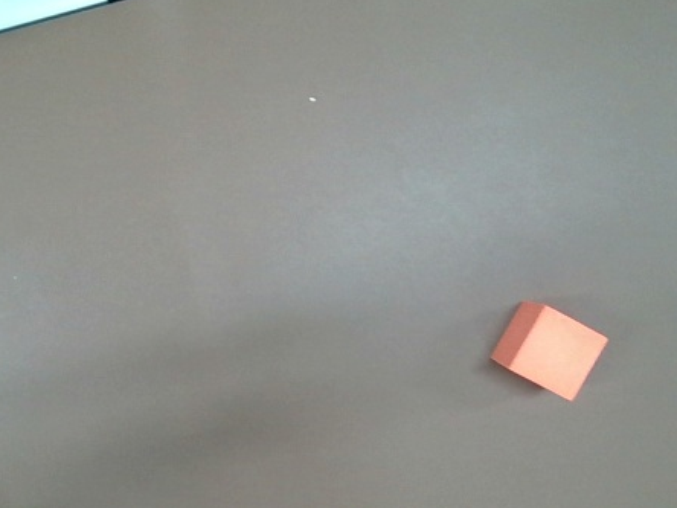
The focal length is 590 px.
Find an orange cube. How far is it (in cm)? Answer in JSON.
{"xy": [549, 348], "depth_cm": 49.0}
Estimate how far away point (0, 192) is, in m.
0.578
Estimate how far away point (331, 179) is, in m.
0.551
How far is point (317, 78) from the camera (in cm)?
54.5
